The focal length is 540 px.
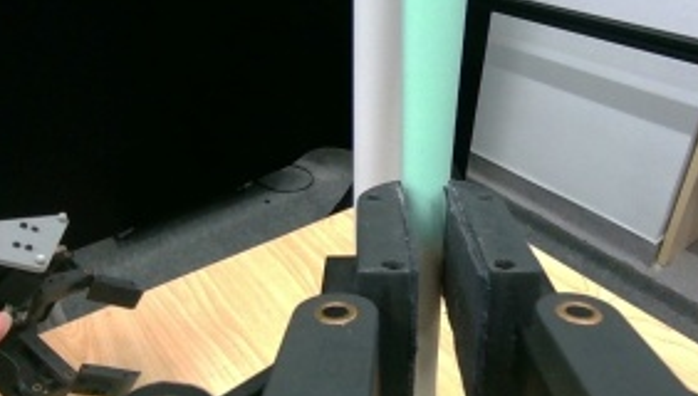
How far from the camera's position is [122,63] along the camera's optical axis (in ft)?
4.280

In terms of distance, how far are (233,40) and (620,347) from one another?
58.92 inches

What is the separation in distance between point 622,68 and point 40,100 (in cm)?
141.3

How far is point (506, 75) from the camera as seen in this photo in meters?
1.657

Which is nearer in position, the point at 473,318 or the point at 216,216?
the point at 473,318

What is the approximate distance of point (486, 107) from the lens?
5.773 ft

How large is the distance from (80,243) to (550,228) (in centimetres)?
133.1

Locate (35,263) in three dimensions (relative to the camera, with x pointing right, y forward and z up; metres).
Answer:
(-0.197, 0.348, -0.041)

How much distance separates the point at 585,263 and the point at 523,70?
59.9cm

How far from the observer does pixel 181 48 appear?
1.374m

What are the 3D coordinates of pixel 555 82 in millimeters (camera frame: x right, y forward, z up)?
(600, 1524, 334)

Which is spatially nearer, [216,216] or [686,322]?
[686,322]

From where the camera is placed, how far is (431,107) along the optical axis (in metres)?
0.091

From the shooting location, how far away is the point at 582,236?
1581mm

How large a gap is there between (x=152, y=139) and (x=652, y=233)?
1381mm

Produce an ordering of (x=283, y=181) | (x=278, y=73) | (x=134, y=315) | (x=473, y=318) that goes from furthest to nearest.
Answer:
(x=283, y=181) → (x=278, y=73) → (x=134, y=315) → (x=473, y=318)

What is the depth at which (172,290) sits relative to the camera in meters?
0.573

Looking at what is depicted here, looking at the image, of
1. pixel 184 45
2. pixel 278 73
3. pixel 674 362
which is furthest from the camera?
pixel 278 73

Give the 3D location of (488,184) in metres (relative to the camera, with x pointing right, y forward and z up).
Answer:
(0.486, 1.839, 0.047)

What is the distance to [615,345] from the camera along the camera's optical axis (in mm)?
61

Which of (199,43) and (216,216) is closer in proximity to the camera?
(199,43)

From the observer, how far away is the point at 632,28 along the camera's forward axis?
1.025 m

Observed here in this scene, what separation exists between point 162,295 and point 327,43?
122.3 centimetres
